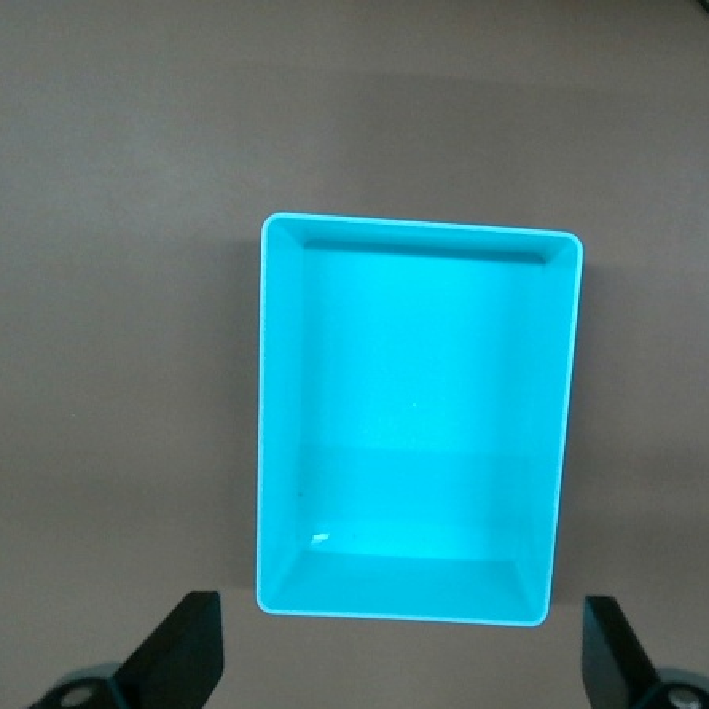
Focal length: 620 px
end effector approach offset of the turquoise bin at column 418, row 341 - 39.7 centimeters
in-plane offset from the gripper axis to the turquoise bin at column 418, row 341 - 1.2 centimeters to the left, 5.3 centimeters up
